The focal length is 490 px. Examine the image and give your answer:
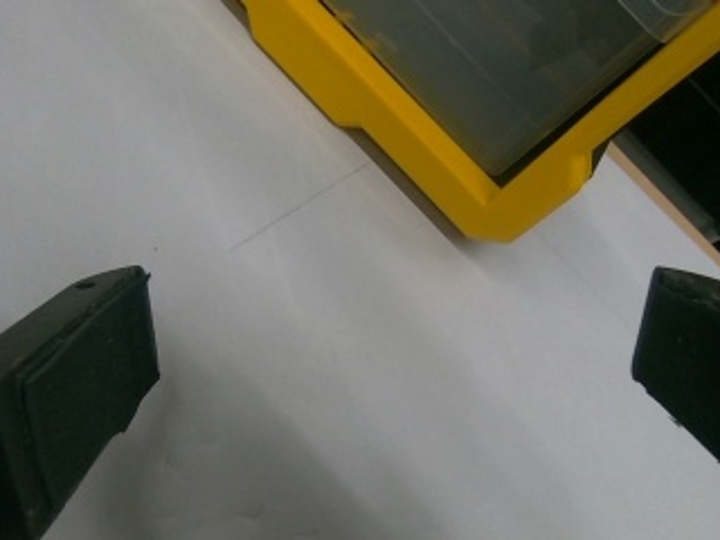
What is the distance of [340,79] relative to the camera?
0.585 ft

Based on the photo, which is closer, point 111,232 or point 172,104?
point 111,232

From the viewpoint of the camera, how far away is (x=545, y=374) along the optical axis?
0.599 feet

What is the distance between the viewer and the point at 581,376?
193 millimetres

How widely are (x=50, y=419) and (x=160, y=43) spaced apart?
14.5 centimetres

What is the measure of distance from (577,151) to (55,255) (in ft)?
0.479

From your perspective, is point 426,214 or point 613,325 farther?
point 613,325

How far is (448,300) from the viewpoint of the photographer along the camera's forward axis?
17.6 cm

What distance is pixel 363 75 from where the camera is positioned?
0.174 m

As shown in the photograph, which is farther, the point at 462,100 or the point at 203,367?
the point at 462,100

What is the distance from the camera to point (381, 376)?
0.468 ft

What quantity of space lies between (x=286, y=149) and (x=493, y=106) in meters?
0.072

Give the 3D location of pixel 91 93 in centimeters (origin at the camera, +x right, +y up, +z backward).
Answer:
(-7.8, 5.1, -13.9)

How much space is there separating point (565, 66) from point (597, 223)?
14.5 cm

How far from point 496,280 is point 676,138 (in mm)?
1337

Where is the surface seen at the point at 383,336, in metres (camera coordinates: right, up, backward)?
(0.007, -0.020, -0.151)

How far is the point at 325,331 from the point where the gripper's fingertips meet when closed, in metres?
0.035

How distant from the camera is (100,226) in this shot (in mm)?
121

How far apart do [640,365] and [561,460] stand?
0.090 metres

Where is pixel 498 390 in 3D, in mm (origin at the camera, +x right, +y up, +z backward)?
(47, -41, -165)

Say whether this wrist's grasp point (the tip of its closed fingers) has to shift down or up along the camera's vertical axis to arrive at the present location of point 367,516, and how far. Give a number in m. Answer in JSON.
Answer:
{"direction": "down", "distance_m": 0.054}

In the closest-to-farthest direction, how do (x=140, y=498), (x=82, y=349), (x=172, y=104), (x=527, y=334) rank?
1. (x=82, y=349)
2. (x=140, y=498)
3. (x=172, y=104)
4. (x=527, y=334)

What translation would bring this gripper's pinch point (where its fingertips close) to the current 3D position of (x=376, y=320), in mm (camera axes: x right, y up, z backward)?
(-2, -9, -41)

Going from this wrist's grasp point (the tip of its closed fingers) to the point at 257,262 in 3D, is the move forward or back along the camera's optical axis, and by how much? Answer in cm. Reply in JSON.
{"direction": "forward", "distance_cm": 2.8}

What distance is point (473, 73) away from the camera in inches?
6.45

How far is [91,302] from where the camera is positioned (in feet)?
0.222

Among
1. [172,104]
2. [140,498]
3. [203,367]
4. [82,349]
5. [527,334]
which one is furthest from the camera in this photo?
[527,334]
